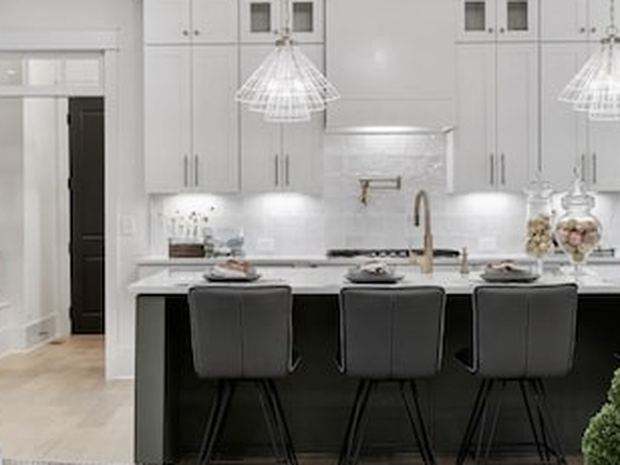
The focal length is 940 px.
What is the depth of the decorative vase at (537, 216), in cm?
438.3
